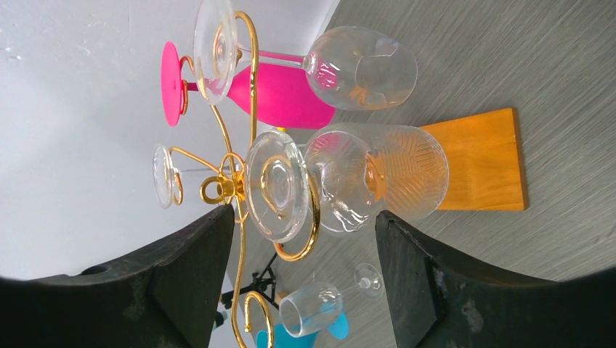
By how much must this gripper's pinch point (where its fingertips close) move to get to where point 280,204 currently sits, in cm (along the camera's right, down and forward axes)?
(-1.2, -0.2, 1.0)

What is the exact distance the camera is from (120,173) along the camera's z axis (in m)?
0.669

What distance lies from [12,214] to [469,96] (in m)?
0.844

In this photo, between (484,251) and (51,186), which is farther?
(51,186)

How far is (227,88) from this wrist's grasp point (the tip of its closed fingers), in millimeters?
95

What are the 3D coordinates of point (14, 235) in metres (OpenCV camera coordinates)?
(-0.624, 0.128, 0.658)

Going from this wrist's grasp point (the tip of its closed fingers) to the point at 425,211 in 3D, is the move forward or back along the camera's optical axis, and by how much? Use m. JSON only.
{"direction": "forward", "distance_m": 0.053}

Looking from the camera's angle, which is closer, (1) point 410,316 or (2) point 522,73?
(1) point 410,316

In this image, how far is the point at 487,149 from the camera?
14.92 inches

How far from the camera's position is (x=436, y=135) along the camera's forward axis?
42.7 cm

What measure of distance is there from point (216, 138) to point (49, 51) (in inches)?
13.14

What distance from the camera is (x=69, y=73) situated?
1.551ft

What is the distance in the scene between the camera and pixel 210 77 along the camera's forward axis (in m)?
0.212

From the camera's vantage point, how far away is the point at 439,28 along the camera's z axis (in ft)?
1.415

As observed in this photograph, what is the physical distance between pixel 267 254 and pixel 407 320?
78.3cm

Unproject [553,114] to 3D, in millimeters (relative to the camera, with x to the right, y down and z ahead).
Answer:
(268, -66, 341)

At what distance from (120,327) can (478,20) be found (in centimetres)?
47.1

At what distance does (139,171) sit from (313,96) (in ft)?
1.735

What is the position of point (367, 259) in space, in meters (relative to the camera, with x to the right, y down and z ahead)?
(0.105, 0.155, 0.571)

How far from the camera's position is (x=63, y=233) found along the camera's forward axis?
722 mm

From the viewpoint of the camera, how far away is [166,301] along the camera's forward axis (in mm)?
75

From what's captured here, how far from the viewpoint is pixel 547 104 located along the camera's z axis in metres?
0.345

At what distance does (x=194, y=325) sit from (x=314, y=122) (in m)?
0.279

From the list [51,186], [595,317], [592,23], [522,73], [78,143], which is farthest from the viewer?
[51,186]

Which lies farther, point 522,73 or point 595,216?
point 522,73

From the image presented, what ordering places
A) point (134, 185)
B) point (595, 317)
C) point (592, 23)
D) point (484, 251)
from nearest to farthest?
point (595, 317) < point (592, 23) < point (484, 251) < point (134, 185)

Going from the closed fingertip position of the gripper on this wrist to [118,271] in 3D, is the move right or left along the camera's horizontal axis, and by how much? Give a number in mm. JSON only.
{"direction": "left", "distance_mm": 39}
